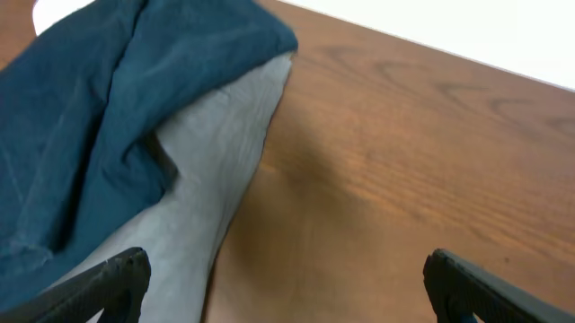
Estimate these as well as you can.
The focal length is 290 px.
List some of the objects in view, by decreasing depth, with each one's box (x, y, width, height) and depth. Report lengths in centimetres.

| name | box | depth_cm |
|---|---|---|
| gray cloth | [60, 56, 231, 266] | 32.0 |
| dark teal cloth | [0, 0, 297, 310] | 24.5 |

